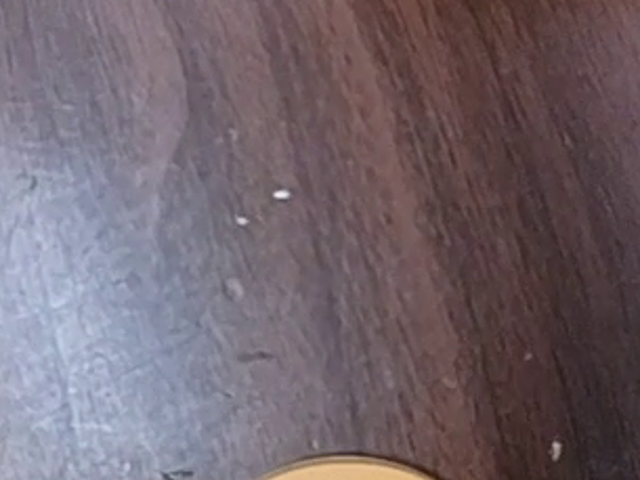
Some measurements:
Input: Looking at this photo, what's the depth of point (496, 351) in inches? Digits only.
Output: 4.0
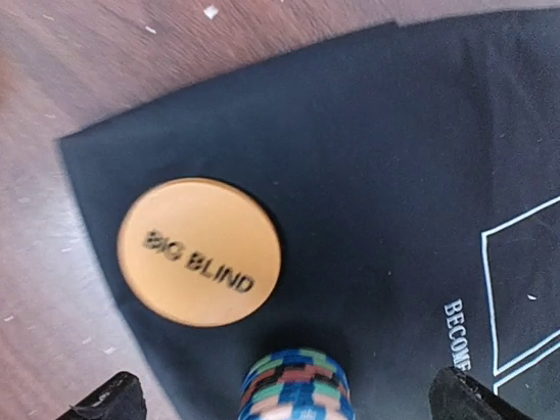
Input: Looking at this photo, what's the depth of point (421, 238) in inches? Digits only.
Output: 4.1
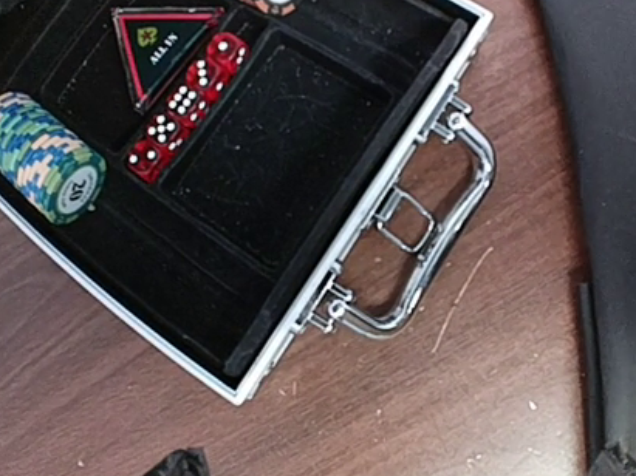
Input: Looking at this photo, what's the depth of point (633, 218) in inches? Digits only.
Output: 8.3
